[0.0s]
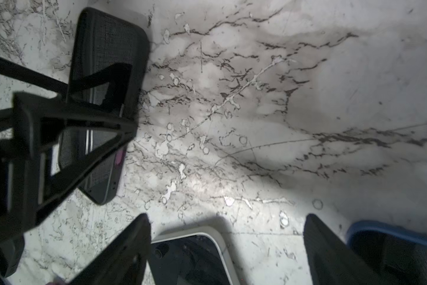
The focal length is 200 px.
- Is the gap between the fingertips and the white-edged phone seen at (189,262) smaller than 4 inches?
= yes
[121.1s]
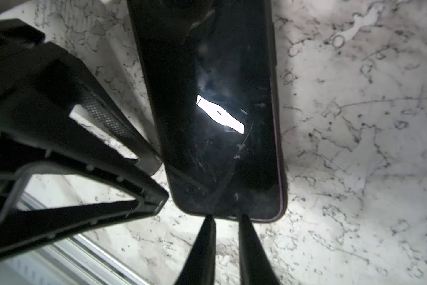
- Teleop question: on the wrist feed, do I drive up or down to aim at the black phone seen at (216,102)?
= up
